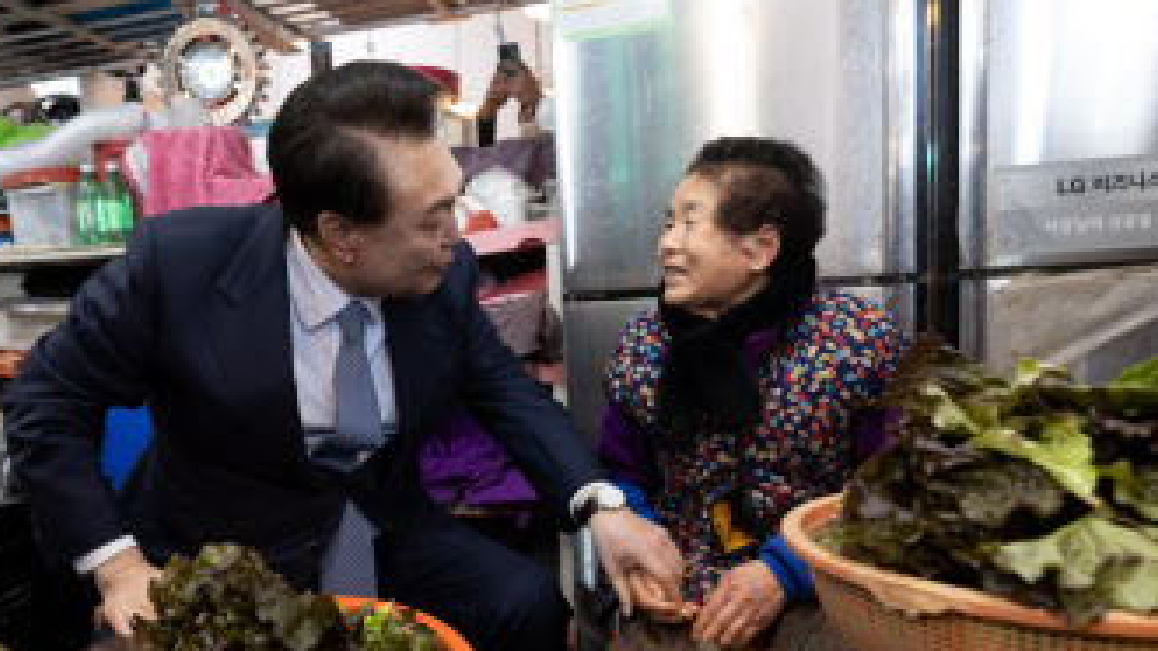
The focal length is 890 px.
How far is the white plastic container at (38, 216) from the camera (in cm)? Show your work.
Endpoints: (8, 216), (78, 216)
Actual span: about 27.3 cm
Apparent span = 78 - 8 = 70 px
Distance from the camera = focal length * actual span / apparent span = 890 * 27.3 / 70 = 347.1 cm
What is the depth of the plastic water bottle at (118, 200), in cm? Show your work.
Endpoints: (113, 169), (124, 239)
Actual span: about 27.2 cm
Apparent span = sqrt((124 - 113)^2 + (239 - 169)^2) = 71 px
Distance from the camera = focal length * actual span / apparent span = 890 * 27.2 / 71 = 341.0 cm
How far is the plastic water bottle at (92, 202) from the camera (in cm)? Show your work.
Endpoints: (88, 170), (93, 244)
Actual span: about 29.0 cm
Apparent span = sqrt((93 - 88)^2 + (244 - 170)^2) = 74 px
Distance from the camera = focal length * actual span / apparent span = 890 * 29.0 / 74 = 348.8 cm
